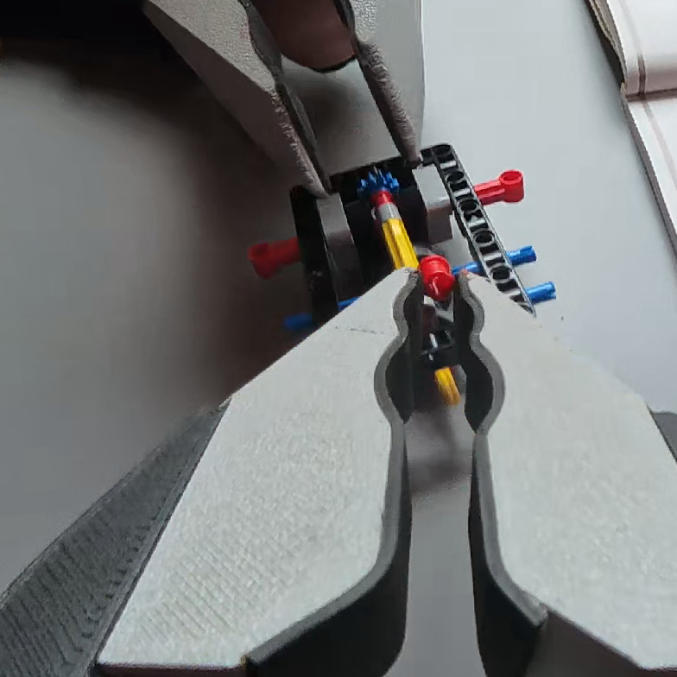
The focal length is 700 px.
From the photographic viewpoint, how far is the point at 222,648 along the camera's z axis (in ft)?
0.221

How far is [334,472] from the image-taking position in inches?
3.39

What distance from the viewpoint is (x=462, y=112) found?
27.2cm

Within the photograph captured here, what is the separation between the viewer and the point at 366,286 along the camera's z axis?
0.222m

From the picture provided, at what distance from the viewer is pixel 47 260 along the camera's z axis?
276mm

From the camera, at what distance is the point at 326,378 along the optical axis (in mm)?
103
